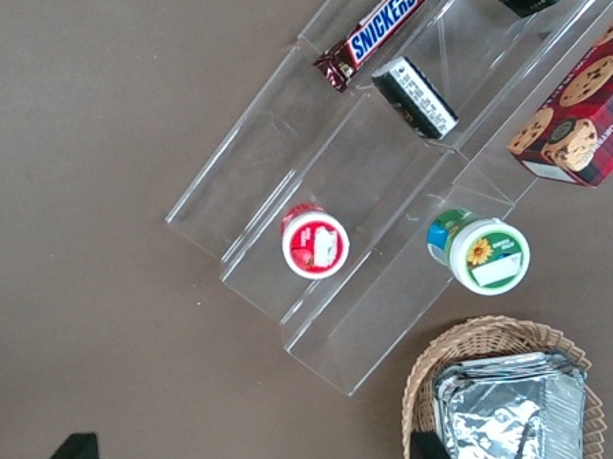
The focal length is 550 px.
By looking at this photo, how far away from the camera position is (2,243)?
58.2cm

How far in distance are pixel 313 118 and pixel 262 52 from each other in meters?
0.085

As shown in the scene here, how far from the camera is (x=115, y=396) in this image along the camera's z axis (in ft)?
2.057

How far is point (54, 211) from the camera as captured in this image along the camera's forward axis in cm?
58.1

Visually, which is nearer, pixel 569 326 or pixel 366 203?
pixel 366 203

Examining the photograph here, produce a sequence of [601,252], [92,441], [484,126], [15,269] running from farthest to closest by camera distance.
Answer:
1. [601,252]
2. [15,269]
3. [484,126]
4. [92,441]

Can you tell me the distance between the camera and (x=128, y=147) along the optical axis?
0.574 m

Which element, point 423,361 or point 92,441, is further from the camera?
point 423,361

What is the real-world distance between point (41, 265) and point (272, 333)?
0.874 ft

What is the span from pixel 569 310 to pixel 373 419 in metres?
0.267

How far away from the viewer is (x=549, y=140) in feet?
1.302

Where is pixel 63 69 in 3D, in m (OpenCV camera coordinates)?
(-0.246, -0.163, 0.555)

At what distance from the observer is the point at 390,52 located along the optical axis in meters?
0.561

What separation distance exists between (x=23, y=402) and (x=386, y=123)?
0.521m

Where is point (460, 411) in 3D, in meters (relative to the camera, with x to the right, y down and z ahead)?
(0.172, 0.205, 0.608)

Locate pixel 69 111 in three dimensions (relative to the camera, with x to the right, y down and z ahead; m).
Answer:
(-0.245, -0.122, 0.562)

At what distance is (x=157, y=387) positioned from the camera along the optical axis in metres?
0.628

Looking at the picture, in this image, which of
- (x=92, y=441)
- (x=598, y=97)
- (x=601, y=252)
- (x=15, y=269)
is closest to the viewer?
(x=92, y=441)

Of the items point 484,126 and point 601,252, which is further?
point 601,252

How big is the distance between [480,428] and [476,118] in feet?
1.120

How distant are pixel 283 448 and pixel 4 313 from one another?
0.359 meters

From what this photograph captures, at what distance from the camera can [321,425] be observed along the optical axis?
65.3cm

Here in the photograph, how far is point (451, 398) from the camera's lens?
0.601 m
